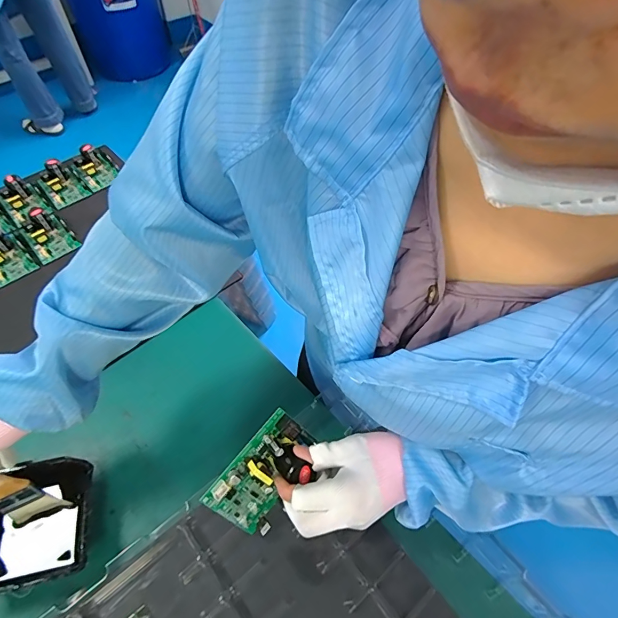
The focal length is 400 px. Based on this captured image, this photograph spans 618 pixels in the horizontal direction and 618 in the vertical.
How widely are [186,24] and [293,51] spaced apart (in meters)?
2.290

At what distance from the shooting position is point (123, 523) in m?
0.477

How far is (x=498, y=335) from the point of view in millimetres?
208

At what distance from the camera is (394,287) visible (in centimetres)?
24.6

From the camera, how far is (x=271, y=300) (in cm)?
135.2

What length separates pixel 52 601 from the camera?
43.1 centimetres

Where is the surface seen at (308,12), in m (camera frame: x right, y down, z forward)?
(0.000, -0.150, 0.202)

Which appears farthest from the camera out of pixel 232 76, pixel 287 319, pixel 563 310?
pixel 287 319

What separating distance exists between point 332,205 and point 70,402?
0.306 m

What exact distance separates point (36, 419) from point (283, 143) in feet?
1.062

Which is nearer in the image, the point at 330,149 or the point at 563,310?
the point at 563,310

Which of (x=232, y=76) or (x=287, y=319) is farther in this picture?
(x=287, y=319)

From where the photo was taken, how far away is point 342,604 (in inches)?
16.92

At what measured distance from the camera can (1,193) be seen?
2.470 feet

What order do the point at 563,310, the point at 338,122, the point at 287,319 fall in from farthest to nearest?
the point at 287,319 > the point at 338,122 > the point at 563,310

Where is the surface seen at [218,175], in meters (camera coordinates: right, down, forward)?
(-0.067, -0.098, 0.295)

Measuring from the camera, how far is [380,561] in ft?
1.480

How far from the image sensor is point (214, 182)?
0.993ft

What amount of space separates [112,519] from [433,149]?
52.7 cm

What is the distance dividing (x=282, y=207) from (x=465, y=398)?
184 mm

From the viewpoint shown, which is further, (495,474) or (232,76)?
(495,474)

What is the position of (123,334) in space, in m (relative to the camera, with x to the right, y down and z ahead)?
(-0.176, 0.025, 0.380)

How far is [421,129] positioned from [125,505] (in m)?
0.522
